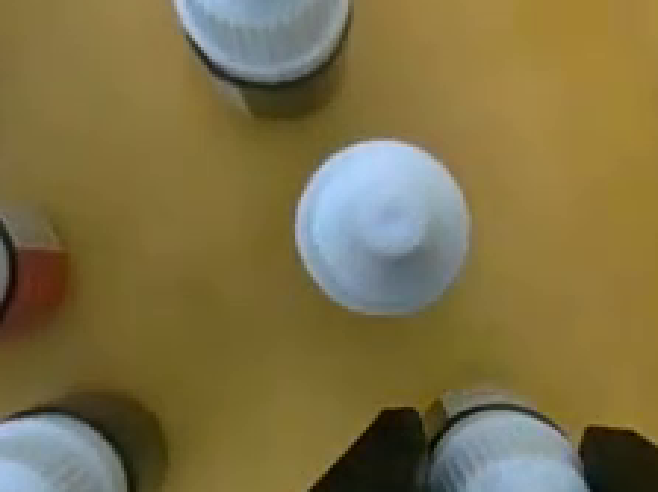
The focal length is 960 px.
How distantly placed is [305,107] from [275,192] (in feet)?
0.043

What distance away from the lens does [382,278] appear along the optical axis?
0.088 m

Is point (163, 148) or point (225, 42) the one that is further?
point (163, 148)

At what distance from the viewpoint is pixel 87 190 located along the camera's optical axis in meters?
0.130

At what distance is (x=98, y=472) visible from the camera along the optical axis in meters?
0.098

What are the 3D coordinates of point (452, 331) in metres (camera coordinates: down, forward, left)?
(0.012, 0.129, -0.017)

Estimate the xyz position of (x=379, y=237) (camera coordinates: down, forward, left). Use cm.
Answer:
(-0.1, 8.6, -0.5)

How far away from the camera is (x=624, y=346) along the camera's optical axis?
12.9 cm

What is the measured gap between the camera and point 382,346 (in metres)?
0.129

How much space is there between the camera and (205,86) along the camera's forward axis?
130 millimetres

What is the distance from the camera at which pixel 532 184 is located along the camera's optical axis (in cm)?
12.9

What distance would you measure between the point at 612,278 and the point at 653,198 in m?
0.012

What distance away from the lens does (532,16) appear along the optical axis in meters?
0.130

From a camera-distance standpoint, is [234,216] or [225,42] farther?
[234,216]

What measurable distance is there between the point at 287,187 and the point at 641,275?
0.164ft

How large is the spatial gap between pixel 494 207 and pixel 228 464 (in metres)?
0.050

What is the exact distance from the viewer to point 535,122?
0.130 meters

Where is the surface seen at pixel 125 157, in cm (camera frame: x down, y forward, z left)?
(-1.1, 13.0, 2.6)

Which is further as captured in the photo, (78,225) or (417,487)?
(78,225)

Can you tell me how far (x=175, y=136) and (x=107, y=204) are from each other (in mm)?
13
